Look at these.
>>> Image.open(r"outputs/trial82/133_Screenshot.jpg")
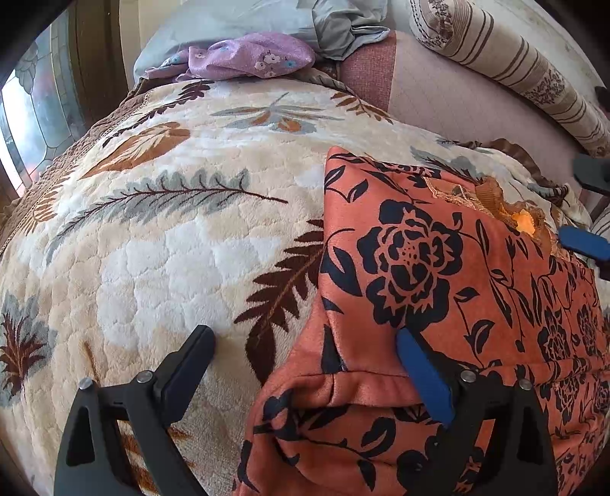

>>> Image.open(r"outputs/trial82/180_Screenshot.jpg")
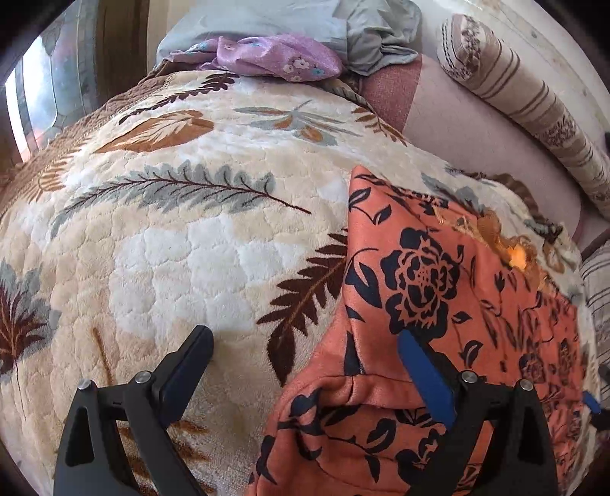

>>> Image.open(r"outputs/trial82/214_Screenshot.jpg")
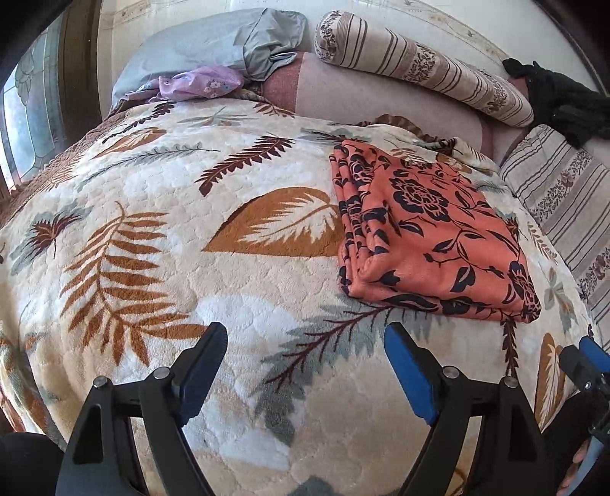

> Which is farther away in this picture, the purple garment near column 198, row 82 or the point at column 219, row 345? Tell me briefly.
Farther: the purple garment near column 198, row 82
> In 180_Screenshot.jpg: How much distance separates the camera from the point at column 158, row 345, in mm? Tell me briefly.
It's 102 mm away.
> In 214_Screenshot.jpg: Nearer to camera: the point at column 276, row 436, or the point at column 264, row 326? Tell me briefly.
Should be the point at column 276, row 436.
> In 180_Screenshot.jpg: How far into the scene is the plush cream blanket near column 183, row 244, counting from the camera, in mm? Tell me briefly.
The plush cream blanket near column 183, row 244 sits about 141 mm away.
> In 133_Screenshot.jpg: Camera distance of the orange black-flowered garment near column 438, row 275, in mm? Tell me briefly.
About 116 mm from the camera.
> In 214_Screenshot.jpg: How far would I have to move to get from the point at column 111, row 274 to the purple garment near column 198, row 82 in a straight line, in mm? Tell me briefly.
My estimate is 619 mm.
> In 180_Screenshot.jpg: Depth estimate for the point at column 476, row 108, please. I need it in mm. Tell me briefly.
Roughly 292 mm.
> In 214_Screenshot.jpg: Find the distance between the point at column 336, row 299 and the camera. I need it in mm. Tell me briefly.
About 172 mm from the camera.
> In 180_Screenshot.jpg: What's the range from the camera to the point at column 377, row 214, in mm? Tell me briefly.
The point at column 377, row 214 sits about 148 mm away.
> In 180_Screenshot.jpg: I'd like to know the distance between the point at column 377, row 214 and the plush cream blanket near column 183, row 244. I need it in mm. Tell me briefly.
Somewhere around 131 mm.
